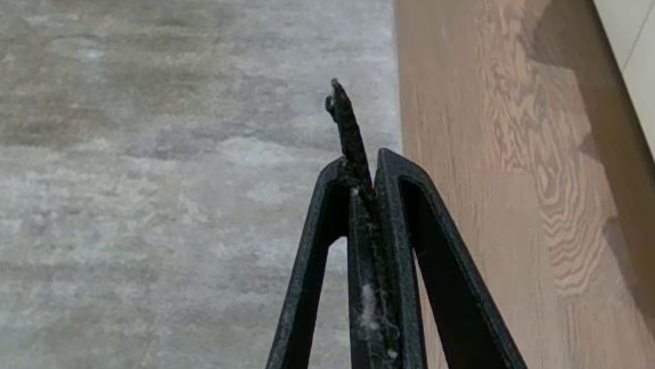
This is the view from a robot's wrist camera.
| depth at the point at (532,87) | 170 cm. |
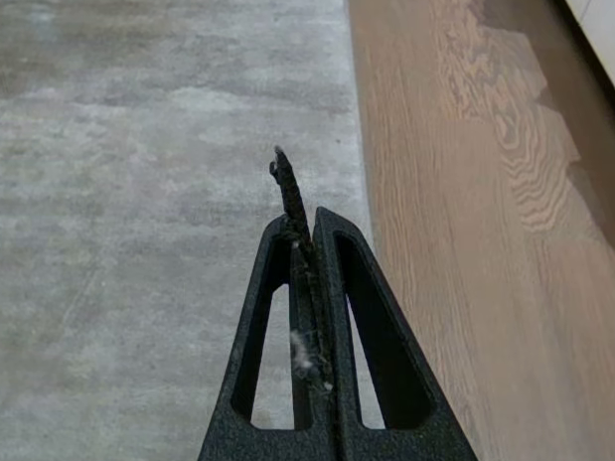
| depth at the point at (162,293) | 95 cm. |
